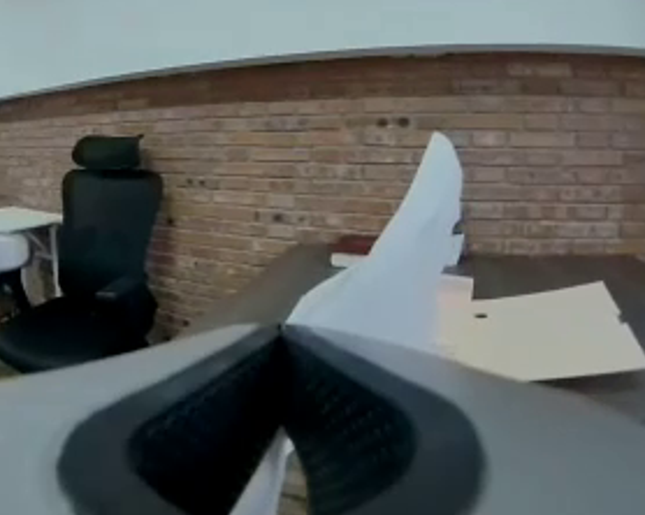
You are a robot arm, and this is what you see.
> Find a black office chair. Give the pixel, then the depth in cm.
(100, 226), 128.5 centimetres
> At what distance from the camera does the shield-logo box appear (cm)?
no shield-logo box in this image
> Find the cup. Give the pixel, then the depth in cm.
cup not found
